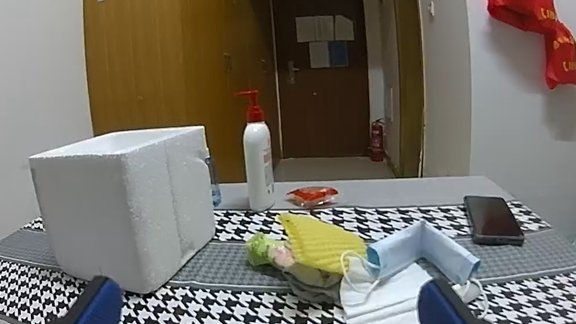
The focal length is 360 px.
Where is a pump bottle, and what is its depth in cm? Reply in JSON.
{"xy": [258, 159], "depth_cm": 58.3}
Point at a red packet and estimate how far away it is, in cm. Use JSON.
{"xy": [312, 194], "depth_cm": 60.2}
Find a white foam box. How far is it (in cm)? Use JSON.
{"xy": [126, 208], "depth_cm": 34.1}
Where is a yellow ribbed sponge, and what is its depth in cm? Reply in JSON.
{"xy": [320, 240], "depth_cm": 33.5}
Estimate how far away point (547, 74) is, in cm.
115.1
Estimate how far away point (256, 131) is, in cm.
57.8
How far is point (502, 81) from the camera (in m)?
1.25
